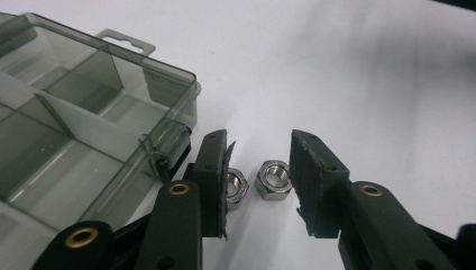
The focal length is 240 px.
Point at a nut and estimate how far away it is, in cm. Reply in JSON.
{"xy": [275, 167], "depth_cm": 14.6}
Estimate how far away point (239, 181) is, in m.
0.14
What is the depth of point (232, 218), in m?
0.14
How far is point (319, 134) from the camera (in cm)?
17.9
